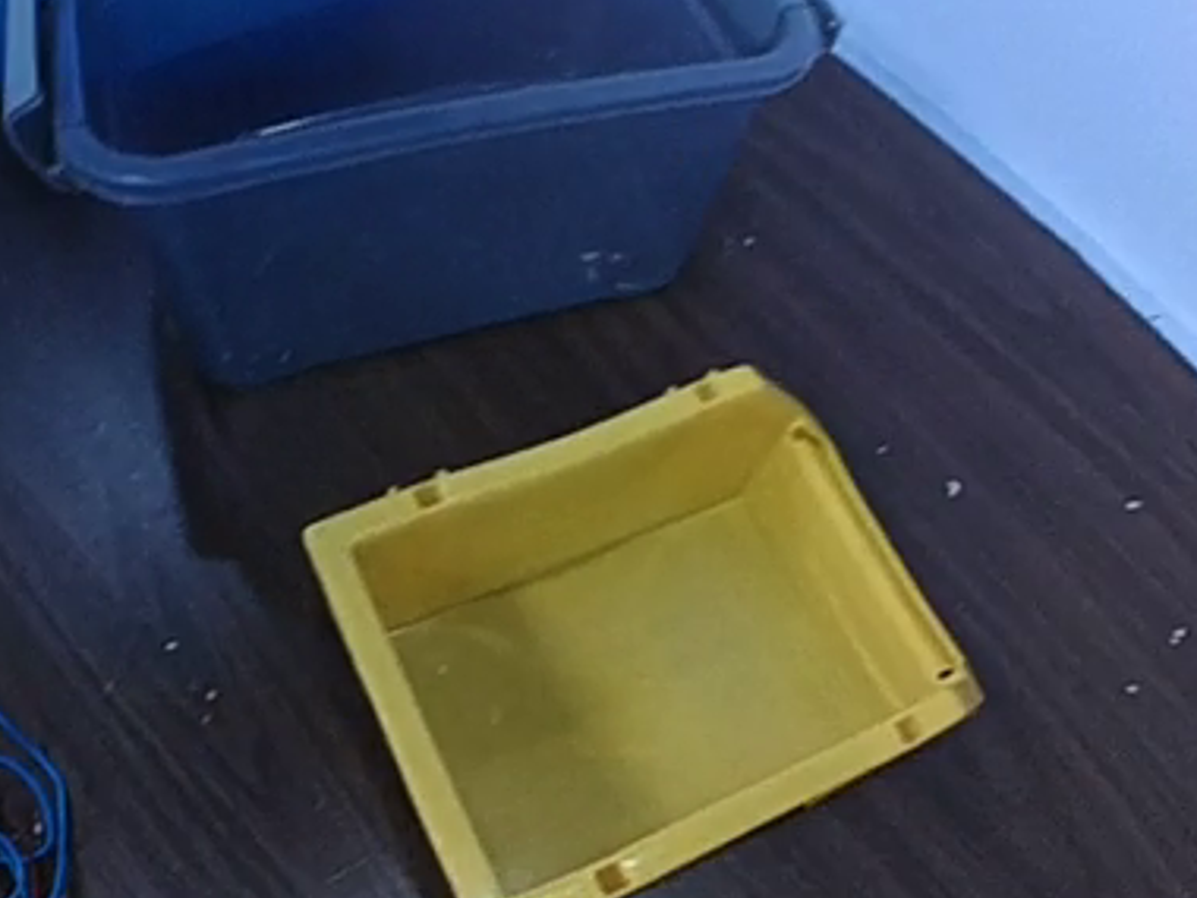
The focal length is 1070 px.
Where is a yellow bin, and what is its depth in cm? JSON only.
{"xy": [647, 631], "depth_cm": 35.2}
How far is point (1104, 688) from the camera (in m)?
0.360
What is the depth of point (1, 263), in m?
0.403
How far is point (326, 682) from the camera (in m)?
0.332
